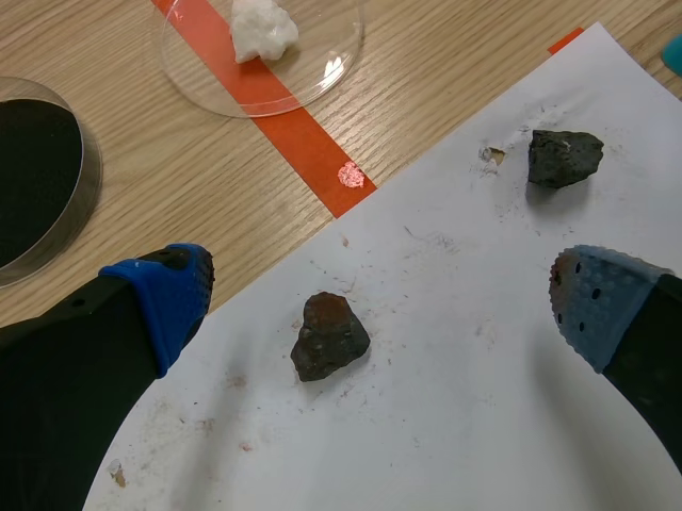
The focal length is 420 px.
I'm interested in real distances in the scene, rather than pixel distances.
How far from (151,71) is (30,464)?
0.173 meters

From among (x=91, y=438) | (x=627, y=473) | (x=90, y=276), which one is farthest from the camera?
(x=90, y=276)

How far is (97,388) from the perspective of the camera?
0.075 metres

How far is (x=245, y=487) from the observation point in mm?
134

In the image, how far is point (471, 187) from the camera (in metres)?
0.159

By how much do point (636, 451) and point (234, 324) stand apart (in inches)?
5.40

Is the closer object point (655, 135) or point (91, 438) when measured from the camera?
point (91, 438)

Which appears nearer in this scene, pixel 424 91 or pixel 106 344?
pixel 106 344

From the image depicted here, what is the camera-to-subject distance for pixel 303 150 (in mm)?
168

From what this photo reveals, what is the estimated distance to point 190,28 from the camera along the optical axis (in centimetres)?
19.0

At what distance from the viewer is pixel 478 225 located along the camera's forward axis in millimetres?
154

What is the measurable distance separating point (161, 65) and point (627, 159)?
197 millimetres

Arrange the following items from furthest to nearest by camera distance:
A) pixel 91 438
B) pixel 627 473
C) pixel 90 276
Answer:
pixel 90 276, pixel 627 473, pixel 91 438

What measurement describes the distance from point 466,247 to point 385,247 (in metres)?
0.029

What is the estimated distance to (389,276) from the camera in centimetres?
15.1

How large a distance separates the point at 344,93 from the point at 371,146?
0.028 m

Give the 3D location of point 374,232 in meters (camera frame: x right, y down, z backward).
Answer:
(0.011, -0.011, -0.156)

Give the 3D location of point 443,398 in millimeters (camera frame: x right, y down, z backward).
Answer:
(33, 45, -138)

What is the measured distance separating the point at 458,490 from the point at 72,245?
0.165 m

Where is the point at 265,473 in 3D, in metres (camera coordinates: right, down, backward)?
(-0.025, 0.068, -0.134)

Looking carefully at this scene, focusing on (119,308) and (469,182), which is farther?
(469,182)

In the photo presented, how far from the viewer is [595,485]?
0.128 m

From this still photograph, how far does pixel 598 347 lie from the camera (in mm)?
92
